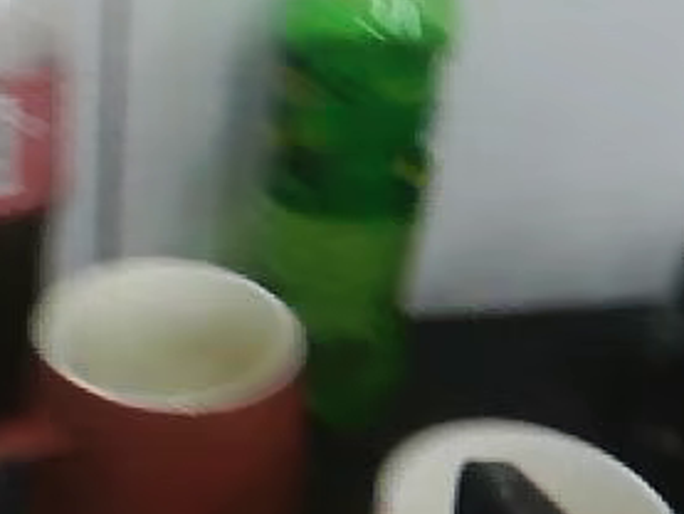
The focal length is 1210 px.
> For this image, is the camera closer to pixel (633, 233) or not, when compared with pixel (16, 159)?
nope
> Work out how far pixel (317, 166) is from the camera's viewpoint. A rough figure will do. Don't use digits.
three hundred eighty-eight millimetres
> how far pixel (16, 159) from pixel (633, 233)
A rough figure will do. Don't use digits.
two hundred eighty-nine millimetres
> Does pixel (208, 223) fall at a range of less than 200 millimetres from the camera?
nope
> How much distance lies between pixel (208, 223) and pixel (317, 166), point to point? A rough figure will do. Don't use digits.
ninety-one millimetres
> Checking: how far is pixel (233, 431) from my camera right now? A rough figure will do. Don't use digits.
three hundred twenty-seven millimetres
